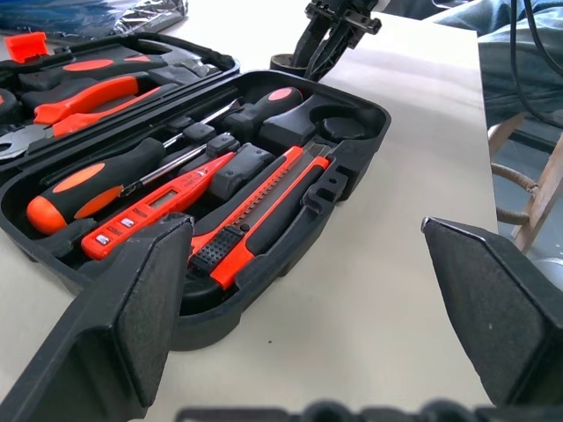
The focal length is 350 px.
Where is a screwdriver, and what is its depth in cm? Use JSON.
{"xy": [89, 189], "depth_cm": 18.4}
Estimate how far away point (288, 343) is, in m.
0.159
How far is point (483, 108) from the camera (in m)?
0.380
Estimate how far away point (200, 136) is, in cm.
23.5
